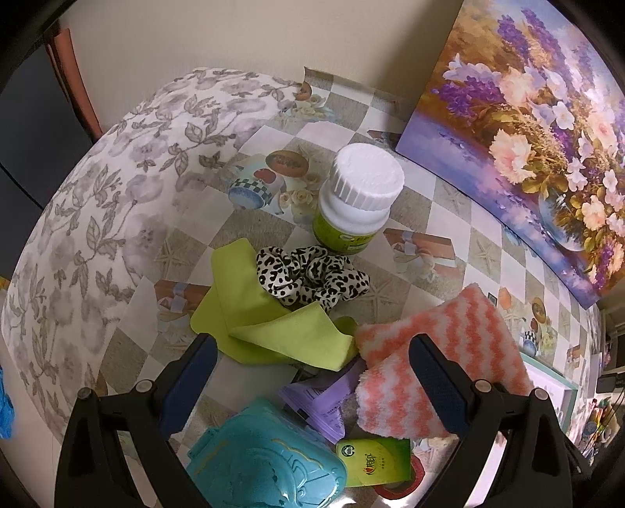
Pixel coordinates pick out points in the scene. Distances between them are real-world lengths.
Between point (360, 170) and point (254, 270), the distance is 12.5 centimeters.
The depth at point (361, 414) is 13.9 centimeters.
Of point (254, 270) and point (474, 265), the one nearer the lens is point (254, 270).
